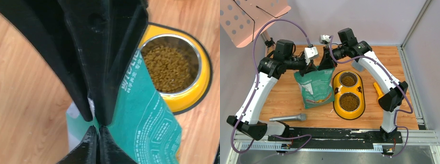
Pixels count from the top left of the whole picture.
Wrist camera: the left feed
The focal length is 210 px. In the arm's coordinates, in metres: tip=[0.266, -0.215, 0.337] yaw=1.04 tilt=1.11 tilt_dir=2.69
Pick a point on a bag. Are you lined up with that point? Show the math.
Bag: at (147, 128)
Spot straight below the gripper: (120, 144)
Offset right in the image ≈ 0.041 m
Offset up in the image ≈ 0.009 m
Image right, in the arm's axes = (cos(yaw), sin(yaw)) = (cos(1.04), sin(1.04)) = (0.506, 0.862)
Image up, in the arm's axes = (-sin(yaw), cos(yaw)) = (-0.862, 0.506)
Move = offset right * image right + offset up * image up = 0.041 * (0.506, 0.862) + 0.009 * (-0.862, 0.506) = (0.013, 0.040) m
Target = tip + move = (0.266, -0.215) + (0.013, 0.040) = (0.279, -0.175) m
Distance to move = sqrt(0.013^2 + 0.040^2) = 0.042 m
Lined up (within 0.02 m)? 0.042 >= 0.02, so no
